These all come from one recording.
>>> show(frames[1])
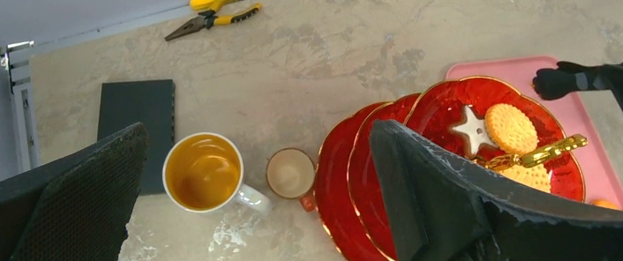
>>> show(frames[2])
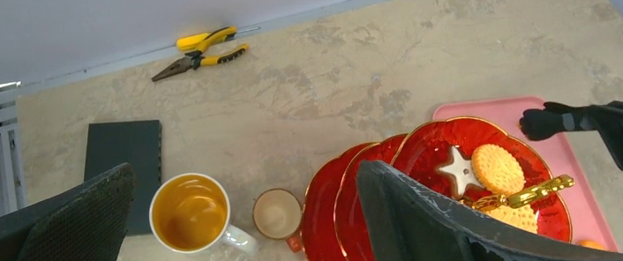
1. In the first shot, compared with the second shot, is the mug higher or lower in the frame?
higher
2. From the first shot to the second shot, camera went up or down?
up
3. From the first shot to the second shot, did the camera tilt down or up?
up
